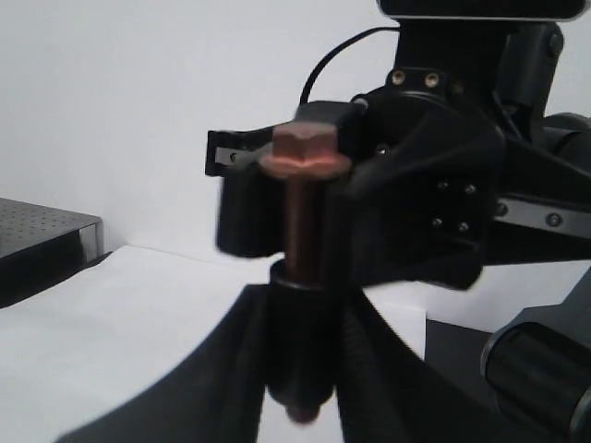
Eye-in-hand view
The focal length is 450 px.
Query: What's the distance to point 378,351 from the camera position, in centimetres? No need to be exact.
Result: 8 centimetres
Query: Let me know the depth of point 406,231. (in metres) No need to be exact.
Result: 0.14 metres
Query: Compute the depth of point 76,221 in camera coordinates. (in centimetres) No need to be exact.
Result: 83 centimetres
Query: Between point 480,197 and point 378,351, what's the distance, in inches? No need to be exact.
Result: 3 inches
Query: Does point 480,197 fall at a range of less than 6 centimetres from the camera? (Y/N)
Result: N
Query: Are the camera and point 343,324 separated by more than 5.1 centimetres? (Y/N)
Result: Y
